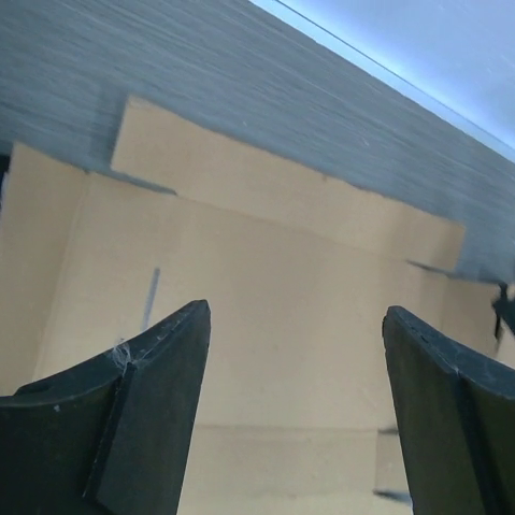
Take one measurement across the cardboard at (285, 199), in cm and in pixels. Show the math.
Actual size ≈ 5.9 cm
Edge pixels: (276, 222), (299, 164)
Size in pixels = √((299 − 276)² + (222 − 164)²) = 62 px
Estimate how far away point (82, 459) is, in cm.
6.4
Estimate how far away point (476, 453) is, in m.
0.07
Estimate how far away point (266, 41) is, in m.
0.38
